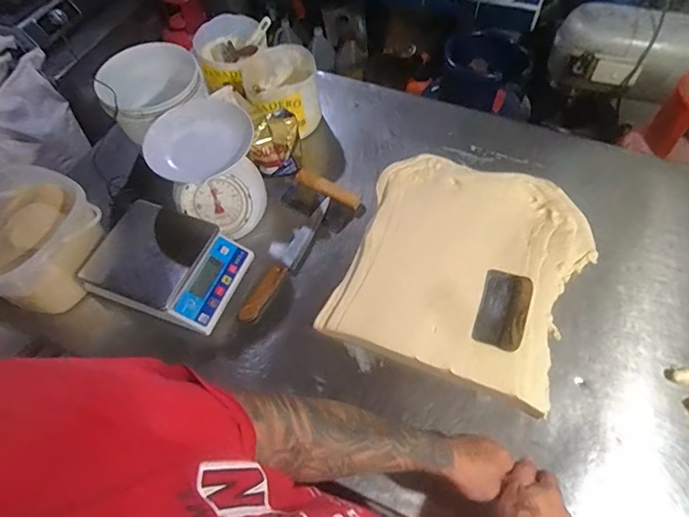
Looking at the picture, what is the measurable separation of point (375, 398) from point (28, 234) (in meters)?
0.647

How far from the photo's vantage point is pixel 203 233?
83.0 centimetres

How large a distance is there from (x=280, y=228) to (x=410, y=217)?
26.3 centimetres

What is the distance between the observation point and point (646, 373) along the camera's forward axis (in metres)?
0.736

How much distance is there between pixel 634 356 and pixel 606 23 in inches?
42.10

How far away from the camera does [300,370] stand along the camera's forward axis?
76.4 centimetres

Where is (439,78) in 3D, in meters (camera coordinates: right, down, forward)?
(0.274, -0.516, 1.292)

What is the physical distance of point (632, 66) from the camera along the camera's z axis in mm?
1295

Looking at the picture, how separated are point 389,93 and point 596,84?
0.705 meters

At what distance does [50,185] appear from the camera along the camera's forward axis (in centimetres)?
80.6

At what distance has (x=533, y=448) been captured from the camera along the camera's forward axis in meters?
0.683

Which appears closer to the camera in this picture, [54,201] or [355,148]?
[54,201]

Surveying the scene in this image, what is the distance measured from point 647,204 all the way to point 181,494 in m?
0.985

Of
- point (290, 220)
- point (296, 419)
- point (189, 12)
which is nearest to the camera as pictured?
point (296, 419)

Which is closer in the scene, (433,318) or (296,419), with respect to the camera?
(296,419)

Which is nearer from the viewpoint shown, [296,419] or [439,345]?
[296,419]

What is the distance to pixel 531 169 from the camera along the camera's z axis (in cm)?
97.2

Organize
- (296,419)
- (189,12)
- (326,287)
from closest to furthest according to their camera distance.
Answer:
(296,419) → (326,287) → (189,12)

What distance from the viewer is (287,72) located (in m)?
1.028

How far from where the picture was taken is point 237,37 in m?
1.055

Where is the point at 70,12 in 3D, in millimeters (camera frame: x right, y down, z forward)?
(-1039, -932, 1709)

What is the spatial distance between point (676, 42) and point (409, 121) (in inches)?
32.48

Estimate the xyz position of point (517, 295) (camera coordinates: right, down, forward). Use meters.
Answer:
(0.298, 0.064, 0.775)
